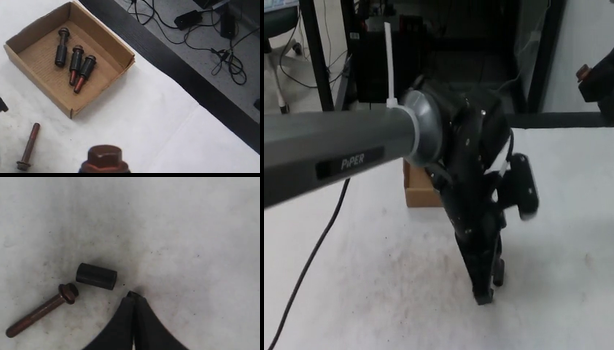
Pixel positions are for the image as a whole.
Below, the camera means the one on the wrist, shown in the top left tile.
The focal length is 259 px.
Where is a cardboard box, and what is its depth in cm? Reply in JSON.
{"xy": [37, 54], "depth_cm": 45.5}
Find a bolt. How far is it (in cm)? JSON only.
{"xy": [104, 156], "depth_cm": 10.1}
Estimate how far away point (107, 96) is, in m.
0.45
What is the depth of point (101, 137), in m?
0.42
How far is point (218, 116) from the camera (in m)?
0.47
